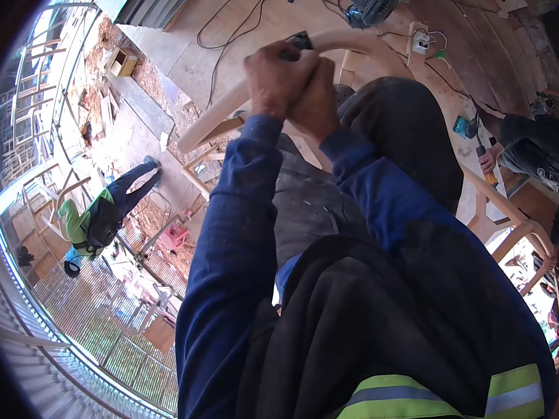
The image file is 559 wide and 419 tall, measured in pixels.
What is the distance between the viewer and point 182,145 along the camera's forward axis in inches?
19.24

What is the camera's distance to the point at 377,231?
30.0 centimetres

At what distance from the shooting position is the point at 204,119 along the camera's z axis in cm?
43.9

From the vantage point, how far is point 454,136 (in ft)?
2.917

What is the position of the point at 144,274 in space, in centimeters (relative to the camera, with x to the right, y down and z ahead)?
(-137.9, 62.9, 184.0)

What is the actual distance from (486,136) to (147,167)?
289.1cm

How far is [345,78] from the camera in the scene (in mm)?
654

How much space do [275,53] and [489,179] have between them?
111.9 centimetres

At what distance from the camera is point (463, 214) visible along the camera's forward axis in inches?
44.41

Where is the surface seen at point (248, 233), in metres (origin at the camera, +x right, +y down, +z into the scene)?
(-0.036, 0.028, 0.255)

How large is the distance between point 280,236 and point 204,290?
1.202 feet

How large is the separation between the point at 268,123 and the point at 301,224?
0.323 metres

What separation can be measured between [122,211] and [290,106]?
1.896 metres

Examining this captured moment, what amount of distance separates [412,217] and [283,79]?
9.73 inches

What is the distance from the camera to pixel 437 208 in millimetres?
254

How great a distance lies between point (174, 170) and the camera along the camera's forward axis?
7.389 feet

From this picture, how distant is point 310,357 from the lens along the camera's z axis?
15.0cm

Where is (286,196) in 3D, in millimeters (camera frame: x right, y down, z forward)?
(20, -38, 642)
